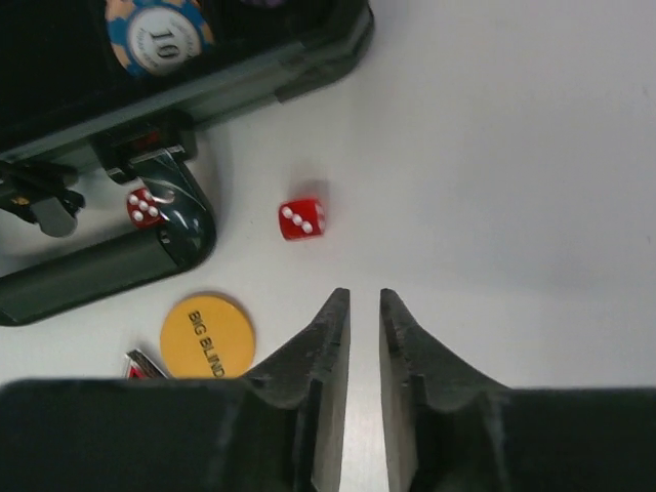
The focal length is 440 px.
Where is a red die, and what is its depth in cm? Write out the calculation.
Location: (300, 212)
Endpoints: (280, 222), (323, 216)
Apparent size = √((323 - 280)² + (222 - 216)²) = 43 px
True size ≈ 1.9 cm
Distance = focal length × true size / apparent size = 440 × 1.9 / 43 = 19.4 cm
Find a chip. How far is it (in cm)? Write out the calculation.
Location: (159, 30)
Endpoints: (110, 38), (213, 38)
Apparent size = 213 - 110 = 103 px
True size ≈ 4.1 cm
Distance = focal length × true size / apparent size = 440 × 4.1 / 103 = 17.5 cm
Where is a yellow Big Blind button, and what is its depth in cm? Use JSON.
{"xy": [207, 333], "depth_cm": 21.5}
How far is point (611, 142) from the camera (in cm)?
19.8
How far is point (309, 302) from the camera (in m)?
0.213
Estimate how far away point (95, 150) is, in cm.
17.1
